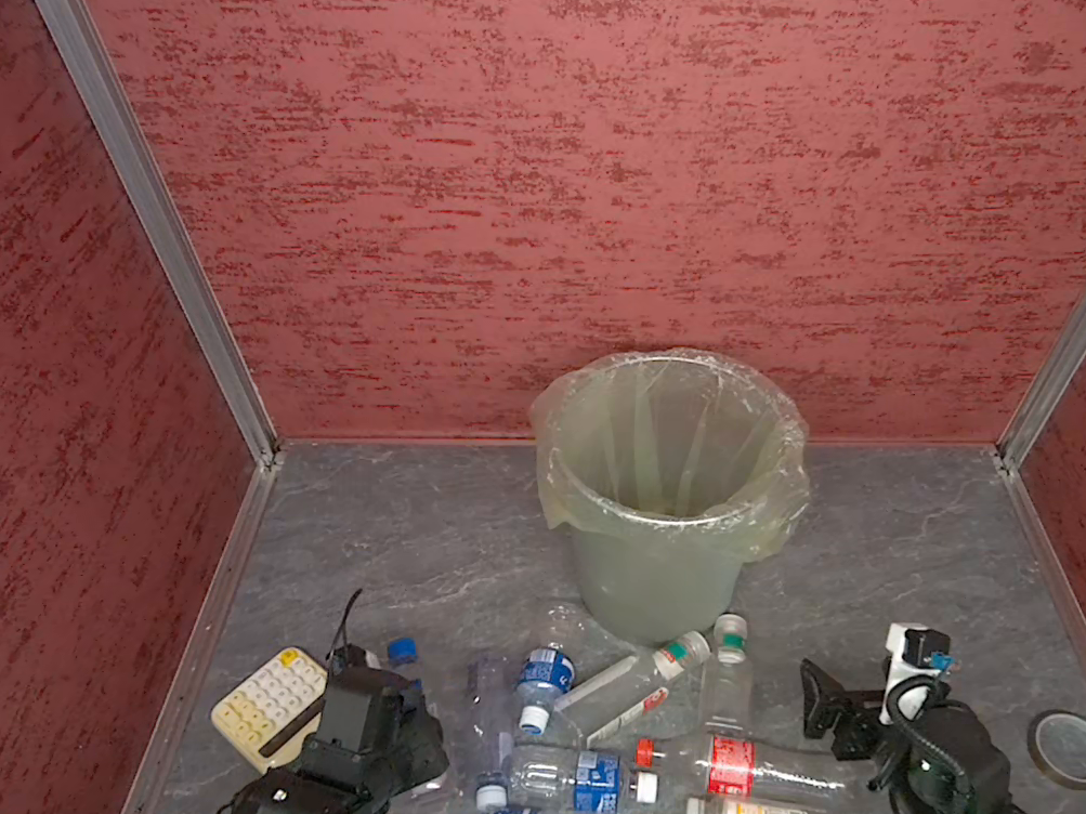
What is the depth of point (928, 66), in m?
0.827
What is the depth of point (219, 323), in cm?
108.7
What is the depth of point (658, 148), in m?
0.897
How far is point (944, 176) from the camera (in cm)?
92.5
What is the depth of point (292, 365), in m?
1.166
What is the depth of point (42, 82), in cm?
78.6
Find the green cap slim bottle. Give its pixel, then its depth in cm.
(626, 684), 96.7 cm
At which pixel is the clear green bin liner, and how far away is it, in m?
(711, 445), 0.979 m
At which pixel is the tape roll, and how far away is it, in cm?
(1069, 743), 93.6 cm
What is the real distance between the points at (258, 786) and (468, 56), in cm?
73.6
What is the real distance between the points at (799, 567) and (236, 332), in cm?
86.7
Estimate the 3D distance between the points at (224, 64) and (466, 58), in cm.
26.2
